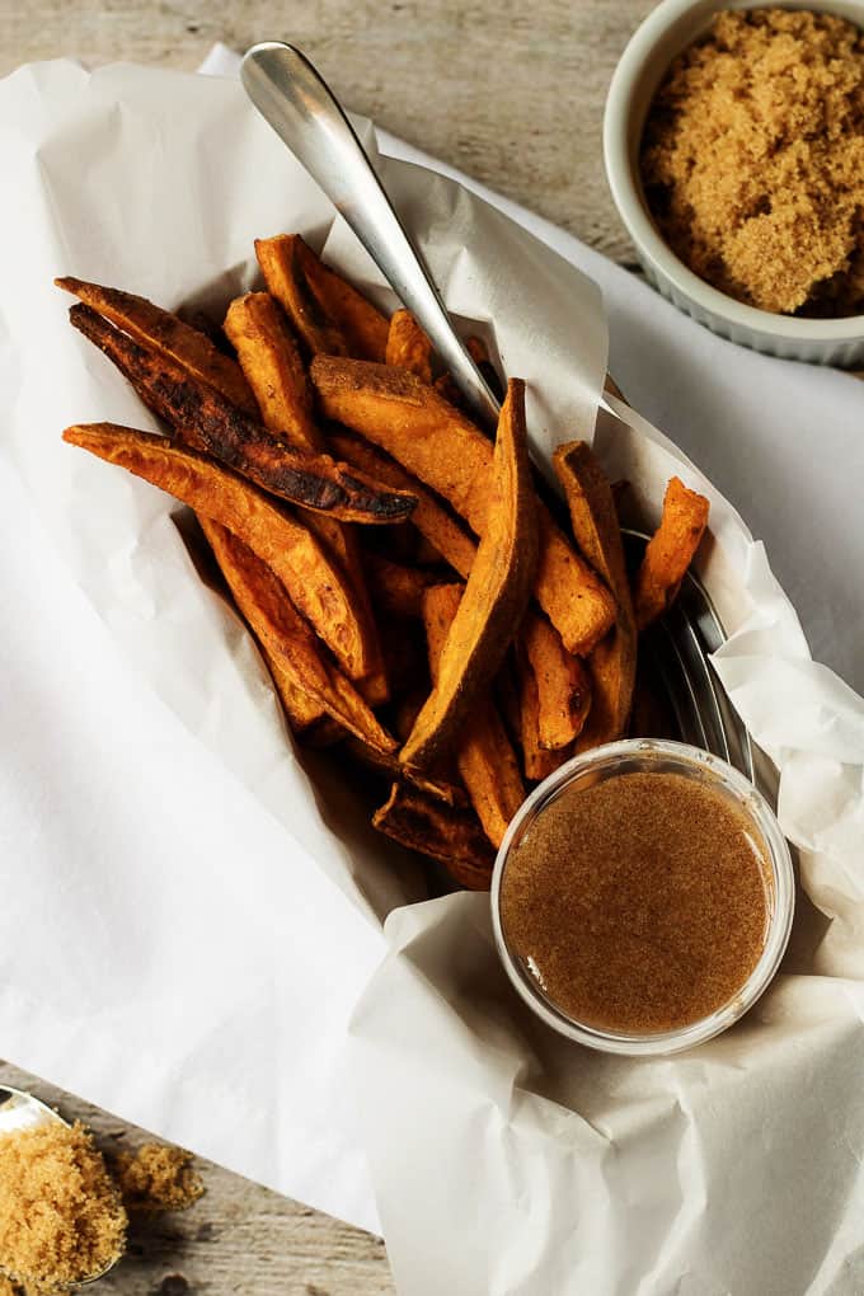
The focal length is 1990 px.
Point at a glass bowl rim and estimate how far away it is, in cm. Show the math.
Location: (775, 925)
Edges: (635, 1055), (681, 743)
Apparent size = sqrt((681 - 635)^2 + (1055 - 743)^2) = 315 px
Physical size ≈ 6.5 cm
Depth = focal length * physical size / apparent size = 1990 * 6.5 / 315 = 41.1 cm
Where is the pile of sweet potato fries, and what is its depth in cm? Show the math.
Location: (394, 545)
Edges: (78, 281), (576, 749)
Apparent size = sqrt((576 - 78)^2 + (749 - 281)^2) = 683 px
Physical size ≈ 14.1 cm
Depth = focal length * physical size / apparent size = 1990 * 14.1 / 683 = 41.1 cm
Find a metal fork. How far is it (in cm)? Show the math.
Location: (417, 290)
Edges: (257, 47), (749, 778)
Apparent size = sqrt((749 - 257)^2 + (778 - 47)^2) = 881 px
Physical size ≈ 18.8 cm
Depth = focal length * physical size / apparent size = 1990 * 18.8 / 881 = 42.5 cm
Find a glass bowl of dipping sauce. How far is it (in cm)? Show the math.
Location: (644, 897)
Edges: (602, 1047), (685, 743)
Apparent size = sqrt((685 - 602)^2 + (1047 - 743)^2) = 315 px
Physical size ≈ 6.5 cm
Depth = focal length * physical size / apparent size = 1990 * 6.5 / 315 = 41.1 cm
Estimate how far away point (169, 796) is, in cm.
46.1
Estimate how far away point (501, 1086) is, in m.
0.400
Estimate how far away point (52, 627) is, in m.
0.469
